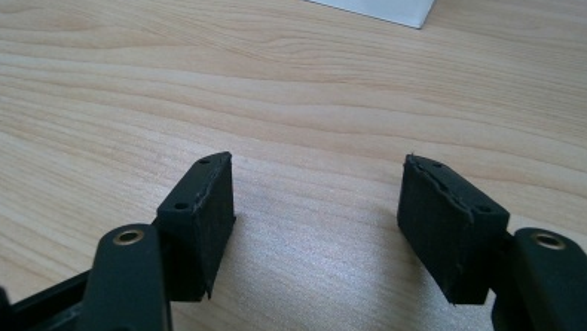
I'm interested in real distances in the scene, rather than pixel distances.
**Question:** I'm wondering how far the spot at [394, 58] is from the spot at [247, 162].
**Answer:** Approximately 98 mm.

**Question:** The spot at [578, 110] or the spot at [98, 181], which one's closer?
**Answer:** The spot at [98, 181].

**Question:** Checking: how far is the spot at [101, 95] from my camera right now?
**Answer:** Approximately 144 mm.

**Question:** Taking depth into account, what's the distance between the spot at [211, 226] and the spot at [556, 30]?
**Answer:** Approximately 222 mm.

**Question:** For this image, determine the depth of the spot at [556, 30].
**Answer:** Approximately 185 mm.

